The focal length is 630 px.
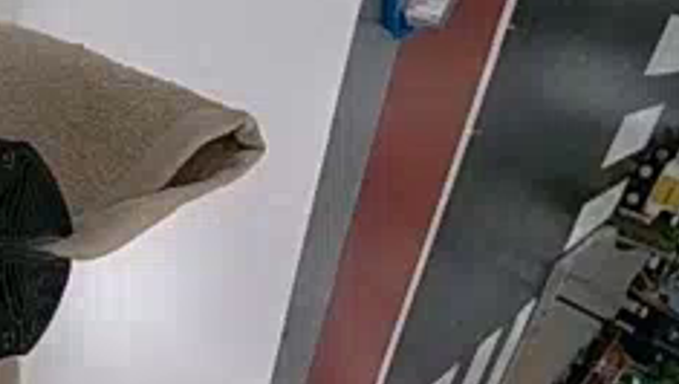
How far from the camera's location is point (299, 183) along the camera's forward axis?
0.670 m

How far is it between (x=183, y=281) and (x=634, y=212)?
8143 mm

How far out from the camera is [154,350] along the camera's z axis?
57.8 centimetres

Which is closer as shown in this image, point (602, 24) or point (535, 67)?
point (535, 67)

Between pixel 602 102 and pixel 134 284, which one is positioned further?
pixel 602 102

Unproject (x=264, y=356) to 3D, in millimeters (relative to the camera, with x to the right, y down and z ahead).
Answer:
(-94, 204, 757)

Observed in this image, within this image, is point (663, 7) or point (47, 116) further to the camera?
point (663, 7)

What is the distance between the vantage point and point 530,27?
10.828 ft

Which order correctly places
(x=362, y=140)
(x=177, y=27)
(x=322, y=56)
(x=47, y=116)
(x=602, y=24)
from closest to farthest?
(x=47, y=116), (x=177, y=27), (x=322, y=56), (x=362, y=140), (x=602, y=24)

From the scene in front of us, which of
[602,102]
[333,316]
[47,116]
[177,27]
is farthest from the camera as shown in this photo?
[602,102]

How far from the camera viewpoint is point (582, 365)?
1003.2 centimetres

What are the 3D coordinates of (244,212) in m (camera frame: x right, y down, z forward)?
(-0.094, 0.020, 0.610)

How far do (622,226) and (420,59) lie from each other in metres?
6.036

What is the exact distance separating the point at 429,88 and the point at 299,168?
2301 mm

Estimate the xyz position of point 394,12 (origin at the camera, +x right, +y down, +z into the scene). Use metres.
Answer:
(0.172, -0.579, 2.123)

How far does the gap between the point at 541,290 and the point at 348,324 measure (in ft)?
11.329

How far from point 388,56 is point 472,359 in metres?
3.377

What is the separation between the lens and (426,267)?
3476 millimetres

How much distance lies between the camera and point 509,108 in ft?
11.637

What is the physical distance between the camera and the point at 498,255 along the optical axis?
4510mm

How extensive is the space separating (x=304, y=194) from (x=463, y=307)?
12.745 feet

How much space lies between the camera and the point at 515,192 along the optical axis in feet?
13.860

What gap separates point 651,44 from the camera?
555.3 centimetres
